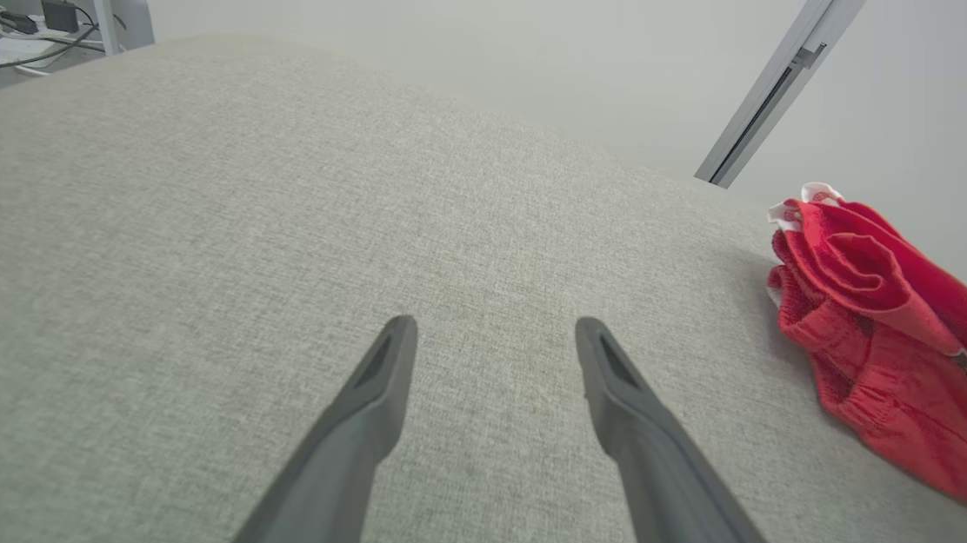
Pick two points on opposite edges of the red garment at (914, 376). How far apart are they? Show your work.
Real size ≈ 8.1 cm
Endpoints: (875, 450), (964, 286)
Size in pixels = √((964 - 875)² + (450 - 286)²) = 187 px
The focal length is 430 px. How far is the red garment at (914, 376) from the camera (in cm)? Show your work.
Distance from the camera = focal length · real size / size in pixels = 430 · 8.1 / 187 = 18.6 cm
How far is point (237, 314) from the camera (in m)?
0.15
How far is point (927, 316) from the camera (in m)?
0.17
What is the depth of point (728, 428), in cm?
17.9
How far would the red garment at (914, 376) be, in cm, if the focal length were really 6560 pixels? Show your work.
Distance from the camera = focal length · real size / size in pixels = 6560 · 8.1 / 187 = 284.1 cm
